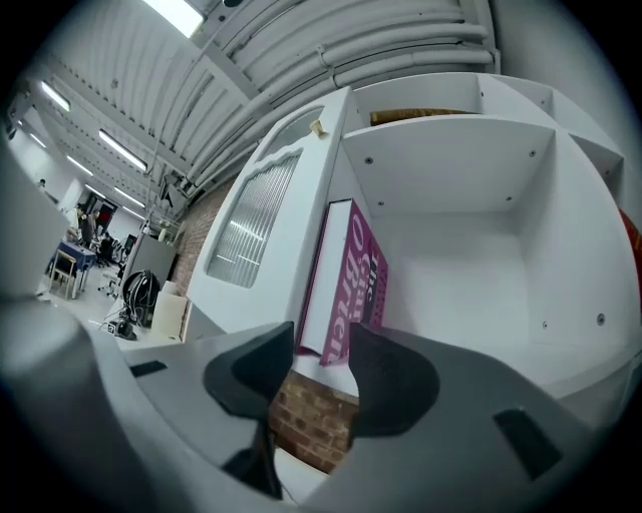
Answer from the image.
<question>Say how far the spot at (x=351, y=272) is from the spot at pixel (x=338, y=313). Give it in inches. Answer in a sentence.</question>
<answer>That's roughly 1.7 inches.</answer>
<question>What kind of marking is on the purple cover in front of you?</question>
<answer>It has large, light-coloured lettering printed on it.</answer>
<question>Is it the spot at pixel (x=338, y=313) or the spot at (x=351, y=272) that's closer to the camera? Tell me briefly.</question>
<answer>Should be the spot at pixel (x=338, y=313).</answer>
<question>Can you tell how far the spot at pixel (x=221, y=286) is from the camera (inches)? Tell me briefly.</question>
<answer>Maybe 7.6 inches.</answer>
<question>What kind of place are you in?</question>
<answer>You are in a large indoor workspace with a white ceiling, exposed pipes and long strip lights.</answer>
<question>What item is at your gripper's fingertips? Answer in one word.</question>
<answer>Book</answer>
